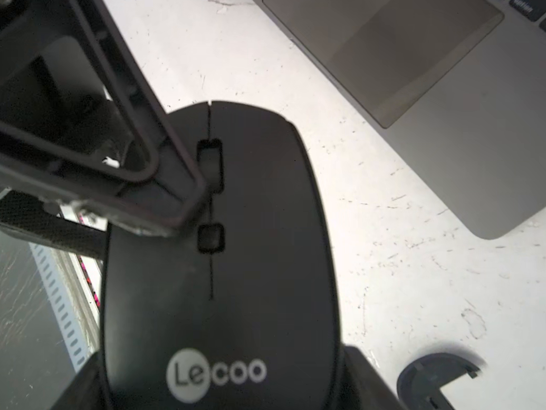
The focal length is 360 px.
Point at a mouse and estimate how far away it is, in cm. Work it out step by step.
Location: (217, 313)
Endpoints: (102, 295), (337, 295)
Size in pixels = 337 - 102 = 235 px
Actual size ~ 5.3 cm
Depth = focal length * actual size / size in pixels = 360 * 5.3 / 235 = 8.1 cm
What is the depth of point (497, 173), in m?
0.204
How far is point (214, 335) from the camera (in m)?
0.076
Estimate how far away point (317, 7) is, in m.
0.260
